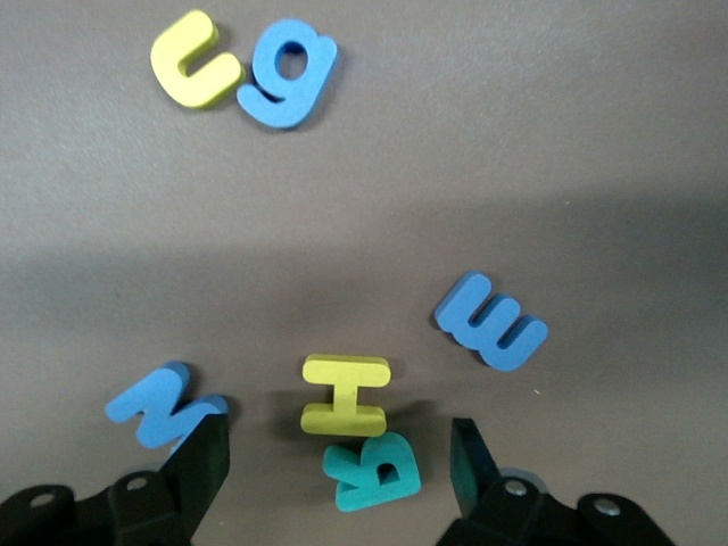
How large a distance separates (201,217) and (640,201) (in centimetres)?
15.3

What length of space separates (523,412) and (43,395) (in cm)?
18.2

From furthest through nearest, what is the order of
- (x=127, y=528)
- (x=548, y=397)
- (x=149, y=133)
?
(x=548, y=397) → (x=149, y=133) → (x=127, y=528)

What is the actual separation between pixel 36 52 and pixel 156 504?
142 mm

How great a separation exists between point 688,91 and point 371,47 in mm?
107

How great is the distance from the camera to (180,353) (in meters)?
0.16

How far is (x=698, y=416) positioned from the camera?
17.1 centimetres

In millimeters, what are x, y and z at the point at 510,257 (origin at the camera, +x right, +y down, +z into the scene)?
(51, -7, 156)

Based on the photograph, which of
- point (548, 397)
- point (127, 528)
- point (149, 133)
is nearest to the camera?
point (127, 528)

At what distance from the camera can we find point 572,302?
16.0 cm

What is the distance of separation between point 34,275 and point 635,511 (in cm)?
19.4

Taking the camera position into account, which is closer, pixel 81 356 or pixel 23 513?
pixel 23 513

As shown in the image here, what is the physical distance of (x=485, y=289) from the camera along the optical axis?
0.15 meters

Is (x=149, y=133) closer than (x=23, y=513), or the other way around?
(x=23, y=513)

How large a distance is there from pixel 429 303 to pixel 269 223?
0.06 meters

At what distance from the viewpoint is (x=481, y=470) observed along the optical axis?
0.389ft

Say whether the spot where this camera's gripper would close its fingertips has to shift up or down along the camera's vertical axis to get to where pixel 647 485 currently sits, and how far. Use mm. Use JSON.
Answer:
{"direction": "down", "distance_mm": 22}

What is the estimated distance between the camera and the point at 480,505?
10.0 cm

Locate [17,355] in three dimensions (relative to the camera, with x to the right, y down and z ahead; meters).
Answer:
(-0.128, 0.029, 0.160)

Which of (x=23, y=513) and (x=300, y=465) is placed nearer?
(x=23, y=513)

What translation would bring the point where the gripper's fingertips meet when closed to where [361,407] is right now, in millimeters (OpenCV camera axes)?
(8, -14, 0)

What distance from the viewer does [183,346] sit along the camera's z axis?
0.16 meters

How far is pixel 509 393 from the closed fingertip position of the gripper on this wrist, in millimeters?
67

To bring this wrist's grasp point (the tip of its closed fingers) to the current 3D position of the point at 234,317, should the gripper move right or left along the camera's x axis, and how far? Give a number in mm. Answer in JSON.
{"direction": "left", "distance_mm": 38}

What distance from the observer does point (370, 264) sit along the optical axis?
156mm

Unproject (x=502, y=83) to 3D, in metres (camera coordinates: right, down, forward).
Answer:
(0.044, -0.064, 0.144)

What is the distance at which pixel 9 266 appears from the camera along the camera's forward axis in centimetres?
15.4
